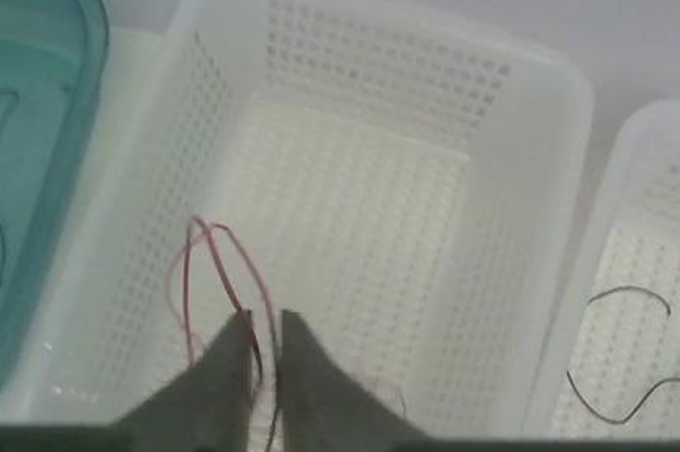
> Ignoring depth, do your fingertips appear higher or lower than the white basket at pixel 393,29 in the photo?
lower
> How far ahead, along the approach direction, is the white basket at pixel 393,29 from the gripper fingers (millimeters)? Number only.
292
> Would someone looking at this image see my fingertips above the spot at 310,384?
yes
